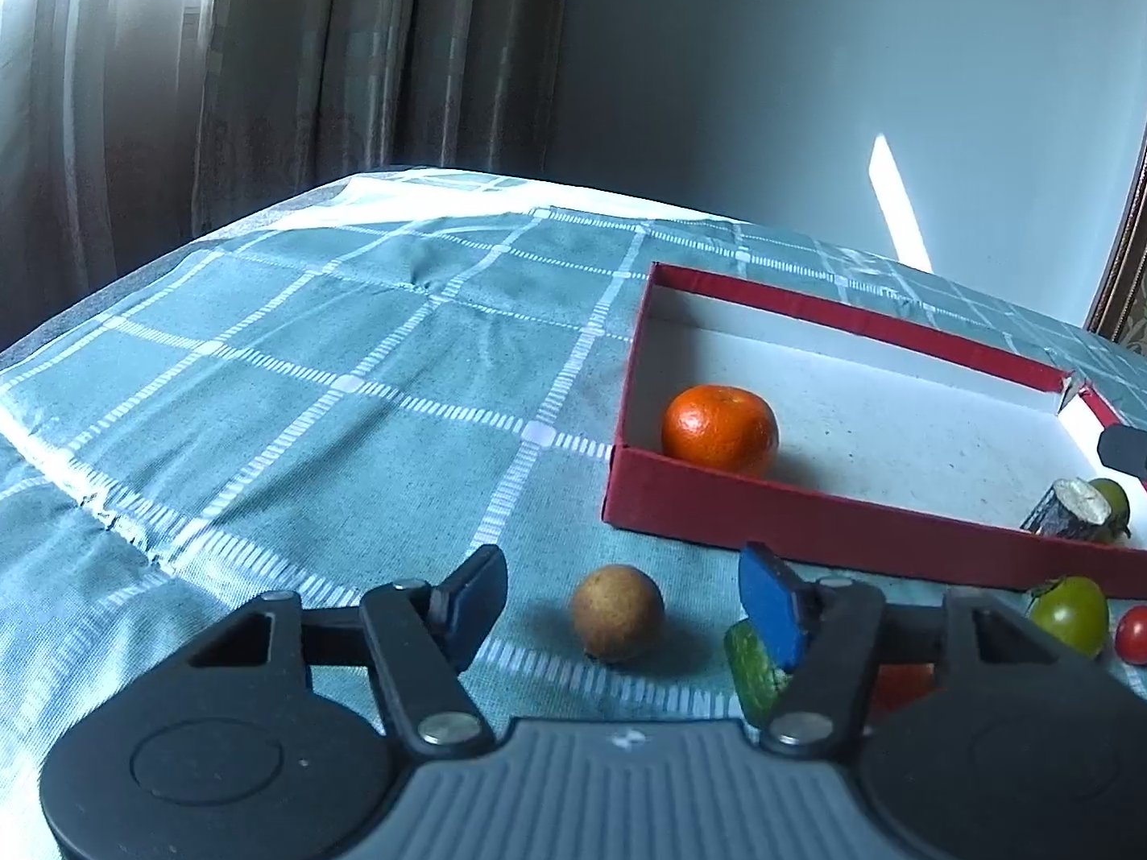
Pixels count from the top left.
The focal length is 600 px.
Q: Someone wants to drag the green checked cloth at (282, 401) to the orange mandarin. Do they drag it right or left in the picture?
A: Right.
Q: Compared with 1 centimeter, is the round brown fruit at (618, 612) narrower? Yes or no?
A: No.
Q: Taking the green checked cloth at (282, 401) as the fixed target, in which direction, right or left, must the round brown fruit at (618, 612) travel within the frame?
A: Left.
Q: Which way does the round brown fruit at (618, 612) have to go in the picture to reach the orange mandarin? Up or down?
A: Up.
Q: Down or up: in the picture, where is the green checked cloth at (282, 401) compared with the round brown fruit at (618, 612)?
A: Up.
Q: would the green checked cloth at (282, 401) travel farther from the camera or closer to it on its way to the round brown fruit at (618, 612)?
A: Closer.
